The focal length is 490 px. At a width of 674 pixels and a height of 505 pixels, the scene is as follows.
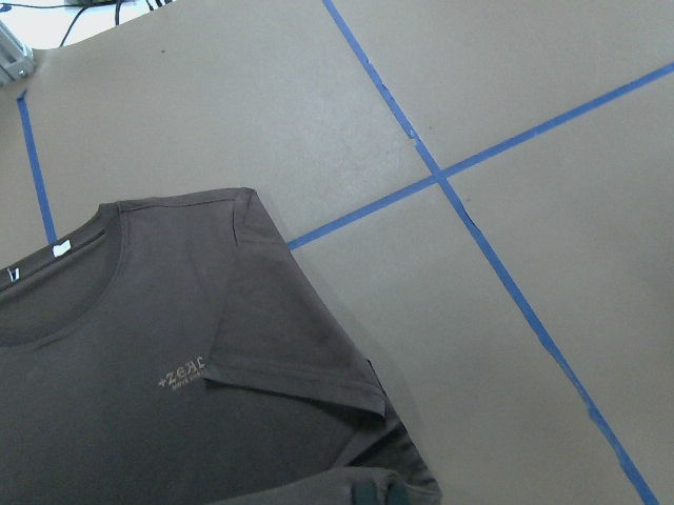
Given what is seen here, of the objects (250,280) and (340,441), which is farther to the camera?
(250,280)

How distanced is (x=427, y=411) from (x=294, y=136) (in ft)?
1.045

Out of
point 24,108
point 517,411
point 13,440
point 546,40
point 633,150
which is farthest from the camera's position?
point 24,108

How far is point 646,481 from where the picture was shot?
0.376 metres

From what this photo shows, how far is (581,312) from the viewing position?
431 millimetres

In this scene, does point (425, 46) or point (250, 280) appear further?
point (425, 46)

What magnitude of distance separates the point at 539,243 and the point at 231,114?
0.363 meters

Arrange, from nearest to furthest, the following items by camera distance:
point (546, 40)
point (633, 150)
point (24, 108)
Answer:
point (633, 150) < point (546, 40) < point (24, 108)

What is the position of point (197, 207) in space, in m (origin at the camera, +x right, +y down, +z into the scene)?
(-0.149, -0.046, 0.515)

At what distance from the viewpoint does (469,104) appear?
20.95 inches

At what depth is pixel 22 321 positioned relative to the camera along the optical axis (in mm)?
483

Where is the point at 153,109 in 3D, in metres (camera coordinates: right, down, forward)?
(-0.219, -0.167, 0.576)

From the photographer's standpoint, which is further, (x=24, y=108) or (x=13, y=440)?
(x=24, y=108)

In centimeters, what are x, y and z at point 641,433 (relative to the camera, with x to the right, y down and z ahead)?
(24.3, 14.7, 38.9)

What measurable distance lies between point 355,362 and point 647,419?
24.1 cm

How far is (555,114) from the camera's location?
0.516 metres

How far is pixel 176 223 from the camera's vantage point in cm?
51.0

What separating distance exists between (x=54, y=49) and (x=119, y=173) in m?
0.234

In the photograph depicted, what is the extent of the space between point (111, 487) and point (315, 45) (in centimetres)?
51.2

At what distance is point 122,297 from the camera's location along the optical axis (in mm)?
483

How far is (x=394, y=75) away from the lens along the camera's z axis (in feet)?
1.837

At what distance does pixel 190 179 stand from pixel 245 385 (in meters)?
0.235

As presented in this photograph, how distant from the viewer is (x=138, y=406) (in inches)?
17.25
